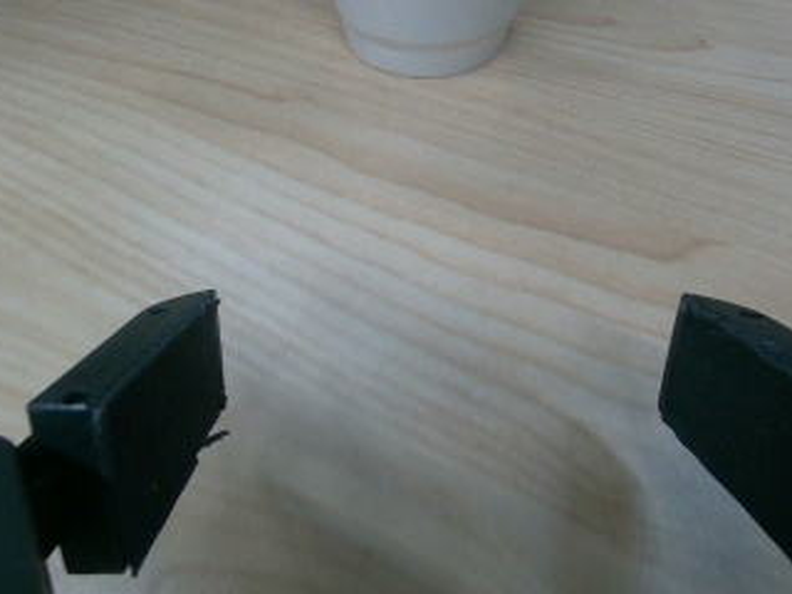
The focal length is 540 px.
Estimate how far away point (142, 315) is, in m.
0.083
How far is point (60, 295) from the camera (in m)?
0.136
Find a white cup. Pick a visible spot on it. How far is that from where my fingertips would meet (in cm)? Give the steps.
Where the fingertips would meet: at (430, 328), depth ≈ 11.2 cm
White cup: at (426, 35), depth ≈ 17.3 cm
Forward = object depth - fingertip depth = 17.3 - 11.2 = 6.1 cm
Right of the fingertips ≈ 0.4 cm
Down from the fingertips ≈ -9.1 cm
Straight-line distance = √(forward² + right² + down²) = √(6.1² + 0.4² + (-9.1)²) = 11.0 cm
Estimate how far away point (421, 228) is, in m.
0.147
